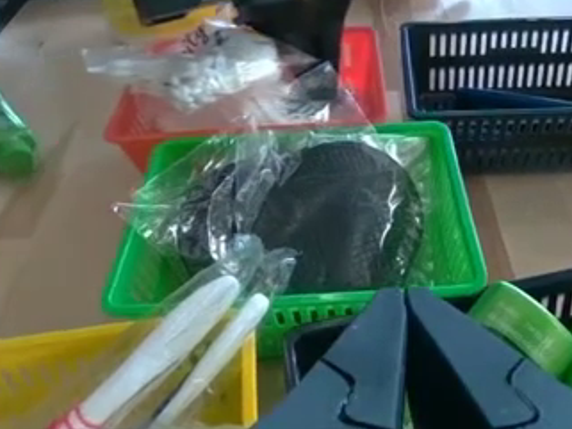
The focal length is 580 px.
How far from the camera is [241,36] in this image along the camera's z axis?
1.117ft

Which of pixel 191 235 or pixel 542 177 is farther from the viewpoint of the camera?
pixel 542 177

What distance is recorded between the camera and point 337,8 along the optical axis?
13.37 inches

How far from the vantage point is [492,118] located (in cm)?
30.6

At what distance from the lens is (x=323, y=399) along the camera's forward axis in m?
0.063

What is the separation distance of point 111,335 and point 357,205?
4.68 inches

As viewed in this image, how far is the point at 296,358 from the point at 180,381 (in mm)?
41

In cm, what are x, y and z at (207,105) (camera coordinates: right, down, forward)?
(-4.0, -5.7, 30.7)

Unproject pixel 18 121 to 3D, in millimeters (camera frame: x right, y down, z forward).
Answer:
(-180, -63, 415)

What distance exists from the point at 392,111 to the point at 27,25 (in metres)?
0.377

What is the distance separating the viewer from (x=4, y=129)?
0.403 metres

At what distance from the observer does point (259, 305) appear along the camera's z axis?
205 mm

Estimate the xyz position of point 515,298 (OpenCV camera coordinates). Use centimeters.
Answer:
(8.2, 3.0, 19.8)

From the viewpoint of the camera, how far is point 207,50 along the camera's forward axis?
1.104ft

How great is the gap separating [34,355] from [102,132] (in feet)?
0.760

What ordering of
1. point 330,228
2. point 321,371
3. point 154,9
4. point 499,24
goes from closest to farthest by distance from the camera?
point 321,371 → point 330,228 → point 154,9 → point 499,24

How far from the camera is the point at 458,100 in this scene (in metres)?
0.392

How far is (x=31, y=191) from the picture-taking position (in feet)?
1.278

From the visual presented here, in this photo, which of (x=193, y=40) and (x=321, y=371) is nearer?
(x=321, y=371)

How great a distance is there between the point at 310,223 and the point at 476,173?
135 mm

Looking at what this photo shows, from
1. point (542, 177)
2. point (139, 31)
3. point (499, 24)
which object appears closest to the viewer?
point (542, 177)

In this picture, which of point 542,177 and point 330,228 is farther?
point 542,177
